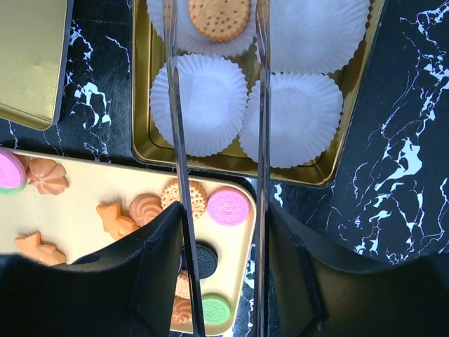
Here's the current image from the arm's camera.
Q: Does the right side of the frame lie nearer to the tray at (35, 31) than the left side does?
A: no
Q: Someone directly in front of the camera, looking back at it, wants to face the tray at (35, 31). Should they turn right or left?
A: right
